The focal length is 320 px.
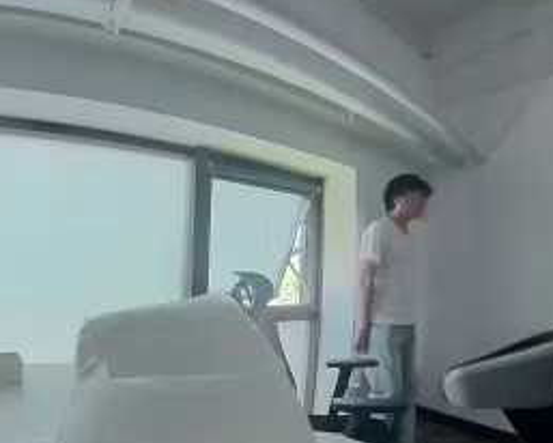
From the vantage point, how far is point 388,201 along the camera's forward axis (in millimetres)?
1979

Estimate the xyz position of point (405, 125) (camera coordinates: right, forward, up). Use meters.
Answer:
(0.764, 1.949, 0.566)

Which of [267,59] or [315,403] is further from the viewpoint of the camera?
[315,403]

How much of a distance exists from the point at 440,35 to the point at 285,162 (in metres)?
2.193

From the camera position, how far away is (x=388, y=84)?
1540 millimetres

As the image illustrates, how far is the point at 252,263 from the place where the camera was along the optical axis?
6.948 feet

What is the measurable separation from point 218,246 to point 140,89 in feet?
3.335

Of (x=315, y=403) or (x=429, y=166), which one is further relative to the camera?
(x=429, y=166)

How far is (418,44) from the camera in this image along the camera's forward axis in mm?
2812

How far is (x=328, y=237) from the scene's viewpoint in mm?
2164

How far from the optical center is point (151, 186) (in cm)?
160.1

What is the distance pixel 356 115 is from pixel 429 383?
7.069 feet

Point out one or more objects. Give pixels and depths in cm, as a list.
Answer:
- small box (1,370): 61.9 cm

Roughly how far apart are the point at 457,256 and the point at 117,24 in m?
2.681

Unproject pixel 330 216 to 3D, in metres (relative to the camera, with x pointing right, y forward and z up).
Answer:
(0.350, 2.182, 0.037)

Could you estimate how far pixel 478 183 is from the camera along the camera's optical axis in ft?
8.194

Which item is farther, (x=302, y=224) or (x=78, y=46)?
(x=302, y=224)

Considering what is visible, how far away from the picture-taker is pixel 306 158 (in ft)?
6.213
